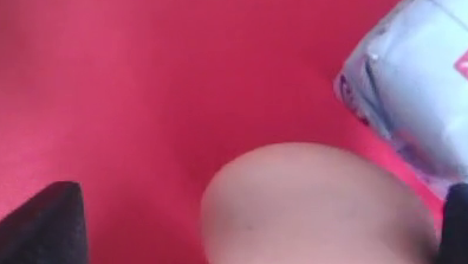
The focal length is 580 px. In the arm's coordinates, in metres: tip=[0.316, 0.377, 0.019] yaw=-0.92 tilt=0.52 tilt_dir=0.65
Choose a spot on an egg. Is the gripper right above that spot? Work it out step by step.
Egg: at (317, 257)
Spot straight below the gripper: (267, 223)
Offset right in the picture ≈ 0.010 m
Offset up in the picture ≈ -0.006 m
Picture right, in the arm's axes = (cos(yaw), sin(yaw)) = (cos(-0.92), sin(-0.92)) = (0.606, -0.796)
Picture up, in the arm's axes = (-sin(yaw), cos(yaw)) = (0.796, 0.606)
Move = offset right × picture right + offset up × picture up = 0.010 × (0.606, -0.796) + (-0.006) × (0.796, 0.606) = (0.001, -0.012) m
New position = tip + move = (0.316, 0.377) + (0.001, -0.012) = (0.317, 0.365) m
Distance to move = √(0.001² + (-0.012)²) = 0.012 m
Lined up (within 0.02 m)? 0.012 < 0.02, so yes
